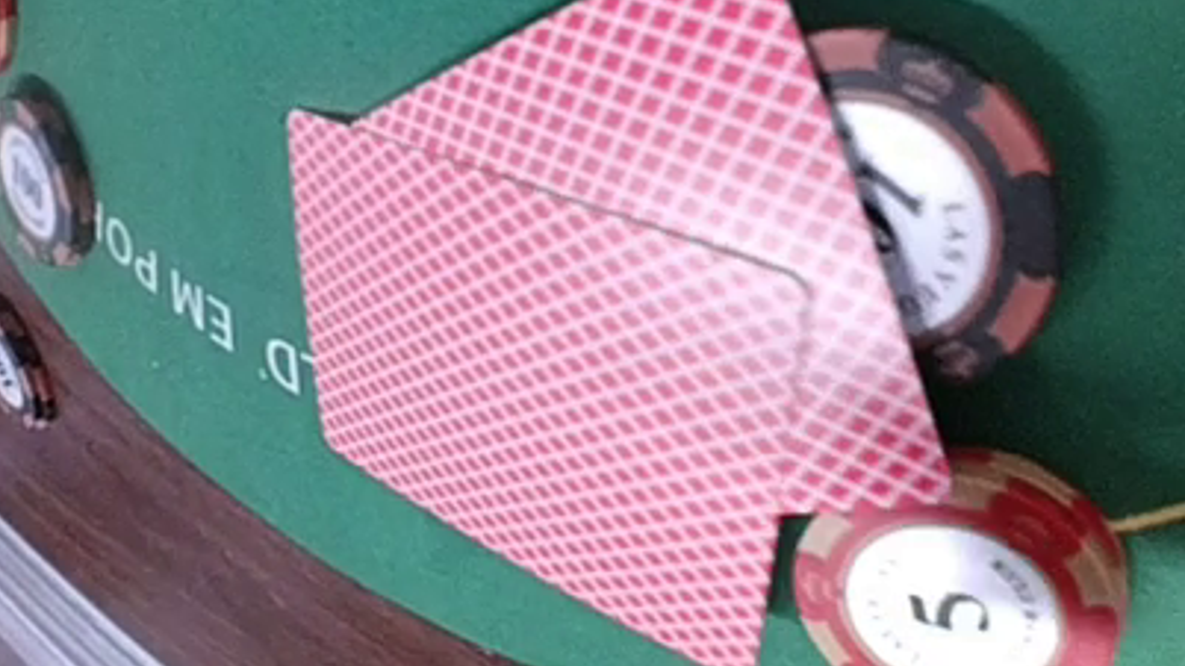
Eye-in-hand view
1. What's the end-to-end length of the dark chip near (x=950, y=201)? [centimetres] Answer in a sentence.
I'd say 3.2 cm.
